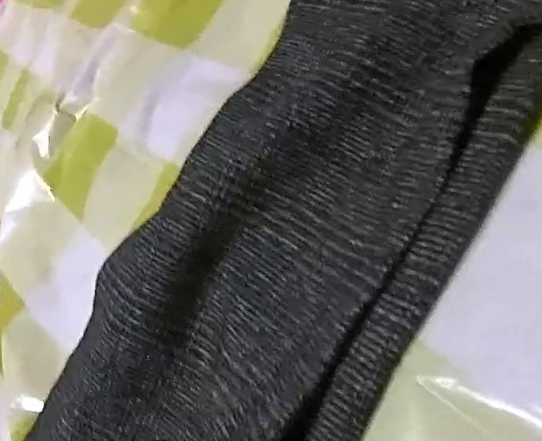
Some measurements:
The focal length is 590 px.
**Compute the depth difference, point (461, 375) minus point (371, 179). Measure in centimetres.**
around -3.4 centimetres

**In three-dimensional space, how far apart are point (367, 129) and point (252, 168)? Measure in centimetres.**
around 4.0 centimetres

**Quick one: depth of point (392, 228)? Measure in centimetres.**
around 17.0 centimetres

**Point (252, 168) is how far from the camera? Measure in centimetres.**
around 19.8 centimetres

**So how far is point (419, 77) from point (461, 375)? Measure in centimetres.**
around 9.2 centimetres

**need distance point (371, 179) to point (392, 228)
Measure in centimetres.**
around 1.9 centimetres

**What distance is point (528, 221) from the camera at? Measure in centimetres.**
around 15.3 centimetres

